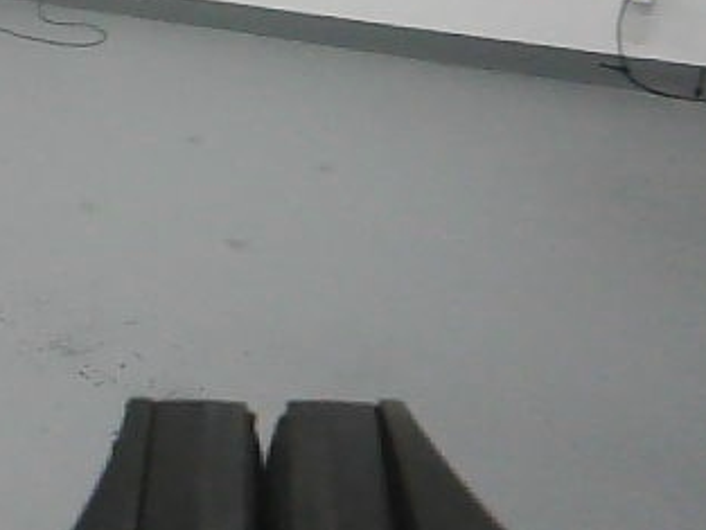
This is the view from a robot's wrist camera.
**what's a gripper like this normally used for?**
It's used for grasping and holding objects so they can be picked up and moved.

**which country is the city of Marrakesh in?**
Marrakesh is in Morocco.

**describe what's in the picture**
A dark two-fingered gripper points out over a mostly bare grey surface with some scuff marks, with a grey strip, a white wall and thin dark cables at the far edge.

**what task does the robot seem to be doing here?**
No clear task, gripper is empty

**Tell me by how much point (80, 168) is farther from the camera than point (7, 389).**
0.78m

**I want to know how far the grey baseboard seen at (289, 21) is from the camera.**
3.43m

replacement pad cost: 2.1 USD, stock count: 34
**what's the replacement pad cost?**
The replacement pad costs 2.1 USD.

